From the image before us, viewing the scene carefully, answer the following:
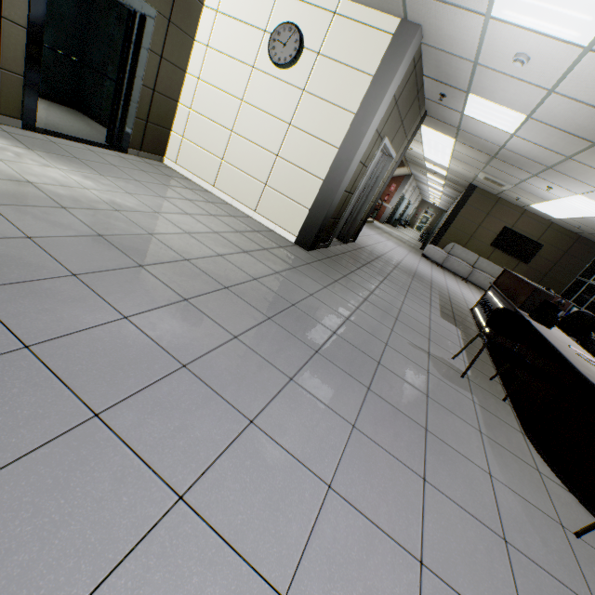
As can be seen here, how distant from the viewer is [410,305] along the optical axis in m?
5.09

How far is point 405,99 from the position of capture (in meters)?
4.99

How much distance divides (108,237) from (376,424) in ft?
8.54

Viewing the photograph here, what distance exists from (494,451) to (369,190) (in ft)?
18.6

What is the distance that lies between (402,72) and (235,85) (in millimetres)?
2671

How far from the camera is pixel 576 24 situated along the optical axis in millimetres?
2662

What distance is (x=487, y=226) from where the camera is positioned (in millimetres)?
11820

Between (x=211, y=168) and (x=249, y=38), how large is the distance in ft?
6.81

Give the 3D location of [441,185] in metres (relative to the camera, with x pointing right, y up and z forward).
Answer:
(7.87, 6.14, 16.30)

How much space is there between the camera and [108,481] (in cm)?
108

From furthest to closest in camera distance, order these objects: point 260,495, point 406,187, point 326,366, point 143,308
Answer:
point 406,187 > point 326,366 > point 143,308 > point 260,495

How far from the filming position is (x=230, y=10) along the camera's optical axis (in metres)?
4.76

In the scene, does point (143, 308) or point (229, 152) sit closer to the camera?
point (143, 308)

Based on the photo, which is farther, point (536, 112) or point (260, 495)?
point (536, 112)

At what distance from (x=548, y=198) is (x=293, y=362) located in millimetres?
9902

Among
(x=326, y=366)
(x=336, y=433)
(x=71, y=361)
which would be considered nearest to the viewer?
(x=71, y=361)

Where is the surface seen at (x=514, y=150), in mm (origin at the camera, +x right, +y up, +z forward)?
(4521, 3069, 6195)

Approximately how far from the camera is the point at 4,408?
3.72ft

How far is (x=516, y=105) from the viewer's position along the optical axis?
4480 millimetres

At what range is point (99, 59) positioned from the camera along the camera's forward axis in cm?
589

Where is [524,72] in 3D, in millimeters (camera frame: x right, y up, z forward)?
(2785, 2762, 3645)

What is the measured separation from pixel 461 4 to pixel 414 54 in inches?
41.0
